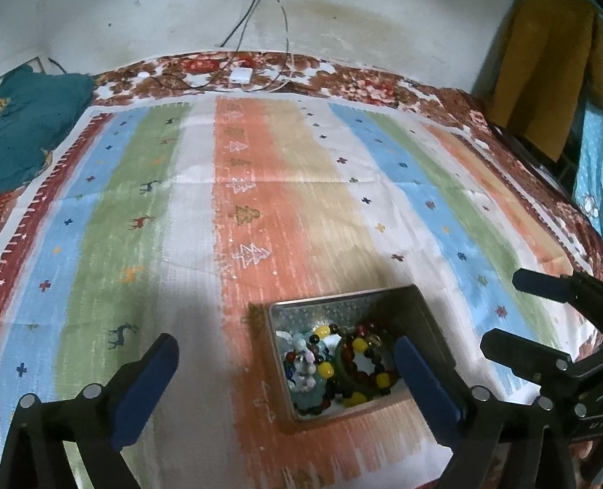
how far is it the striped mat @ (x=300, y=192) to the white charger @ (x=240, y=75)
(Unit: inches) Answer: That's roughly 25.3 inches.
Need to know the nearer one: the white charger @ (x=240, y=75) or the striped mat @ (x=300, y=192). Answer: The striped mat is closer to the camera.
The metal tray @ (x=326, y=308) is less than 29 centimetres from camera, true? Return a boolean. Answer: true
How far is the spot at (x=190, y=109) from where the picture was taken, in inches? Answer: I'd estimate 22.4 inches.
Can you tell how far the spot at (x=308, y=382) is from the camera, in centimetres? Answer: Around 21.0 centimetres.
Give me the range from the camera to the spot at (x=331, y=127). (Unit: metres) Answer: Estimated at 0.604 metres.
